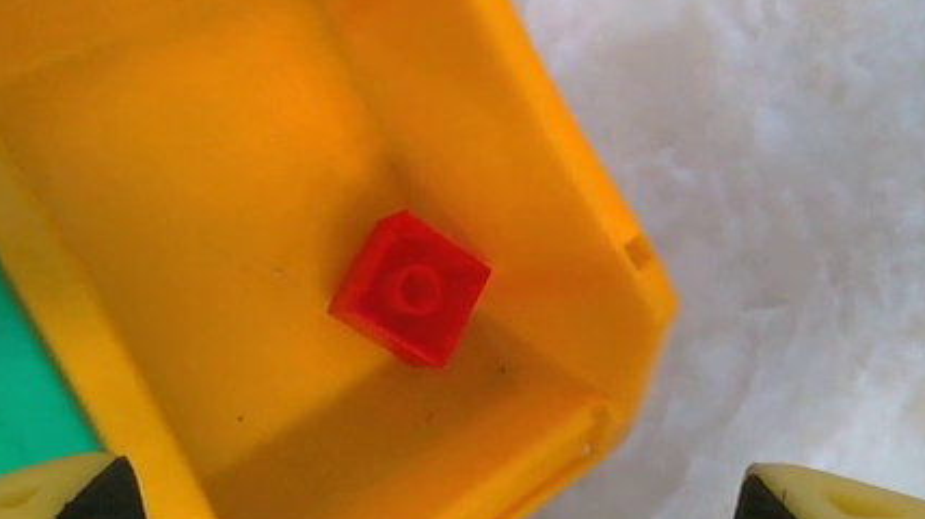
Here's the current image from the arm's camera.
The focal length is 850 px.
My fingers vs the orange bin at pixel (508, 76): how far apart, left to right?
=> right 0.7 inches
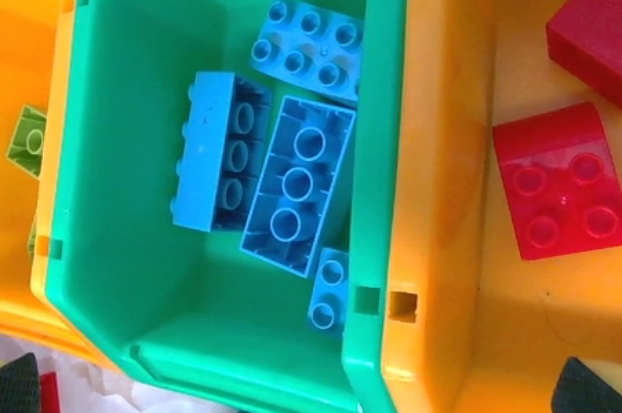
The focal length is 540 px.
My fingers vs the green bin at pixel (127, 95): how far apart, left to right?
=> left 2.4 inches
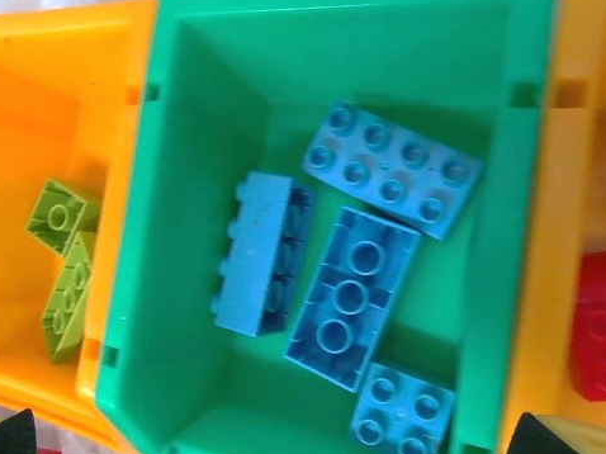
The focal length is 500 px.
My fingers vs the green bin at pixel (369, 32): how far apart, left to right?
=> right 1.2 inches
